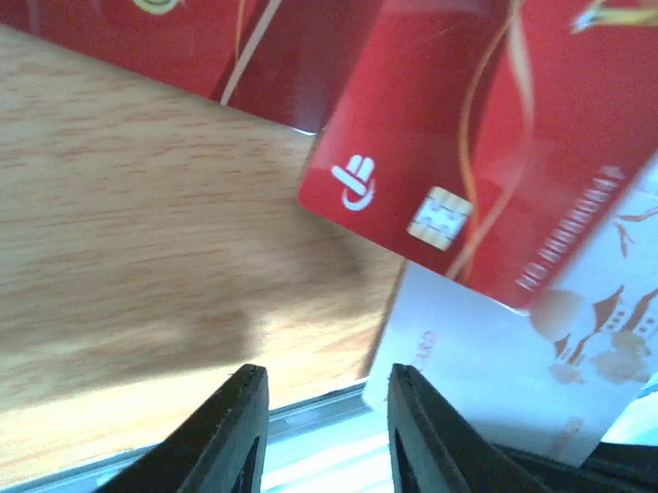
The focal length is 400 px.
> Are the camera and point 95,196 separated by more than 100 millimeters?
No.
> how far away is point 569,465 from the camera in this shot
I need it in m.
That's 0.094 meters.
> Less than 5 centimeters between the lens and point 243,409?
No.
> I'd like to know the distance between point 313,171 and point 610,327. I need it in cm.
roughly 6.6 centimeters
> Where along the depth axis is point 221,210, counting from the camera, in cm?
The depth is 7.6 centimeters.
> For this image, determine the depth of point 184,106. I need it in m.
The depth is 0.063 meters.
